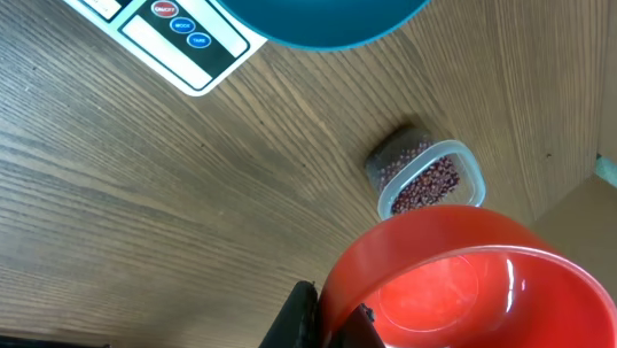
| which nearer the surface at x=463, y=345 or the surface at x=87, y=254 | the surface at x=463, y=345 |
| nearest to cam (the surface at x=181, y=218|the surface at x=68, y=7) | the surface at x=68, y=7 |
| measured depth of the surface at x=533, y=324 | 3.8 inches |
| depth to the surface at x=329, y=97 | 14.1 inches |
